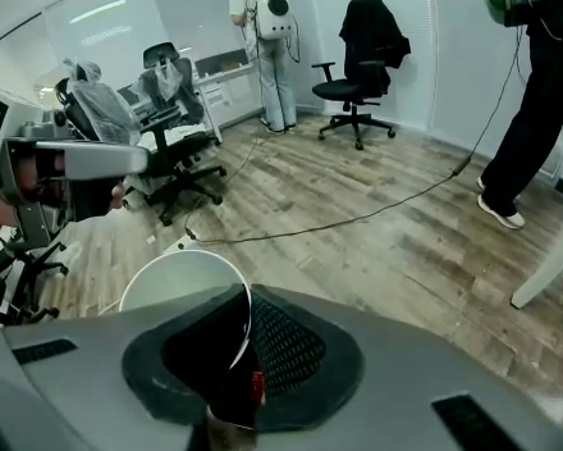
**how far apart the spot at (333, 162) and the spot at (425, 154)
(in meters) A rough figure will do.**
About 0.8 meters.

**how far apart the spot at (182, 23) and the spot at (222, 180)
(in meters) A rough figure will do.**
About 2.2 meters.

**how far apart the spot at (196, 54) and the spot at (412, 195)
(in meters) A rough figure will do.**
About 2.8 meters.

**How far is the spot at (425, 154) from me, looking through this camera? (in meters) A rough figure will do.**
It's roughly 1.3 meters from the lens.

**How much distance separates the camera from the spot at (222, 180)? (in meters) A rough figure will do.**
1.5 meters.

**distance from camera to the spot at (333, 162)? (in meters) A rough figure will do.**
Close to 1.4 meters.

